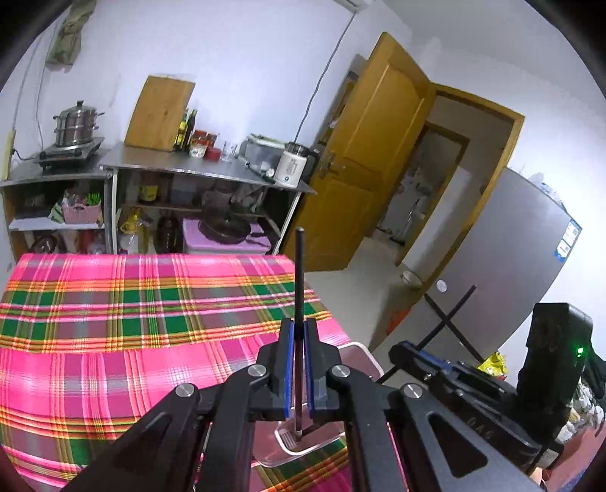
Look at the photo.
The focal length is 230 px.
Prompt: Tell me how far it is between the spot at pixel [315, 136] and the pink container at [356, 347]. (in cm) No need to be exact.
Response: Approximately 169 centimetres

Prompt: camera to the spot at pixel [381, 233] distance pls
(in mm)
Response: Approximately 3555 millimetres

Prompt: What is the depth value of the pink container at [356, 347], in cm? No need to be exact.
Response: Approximately 29 centimetres

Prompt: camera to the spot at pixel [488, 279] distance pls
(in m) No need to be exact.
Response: Approximately 0.78 metres

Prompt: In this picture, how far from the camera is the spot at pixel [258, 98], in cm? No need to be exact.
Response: Approximately 120 centimetres

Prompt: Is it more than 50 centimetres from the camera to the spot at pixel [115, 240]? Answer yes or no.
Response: Yes

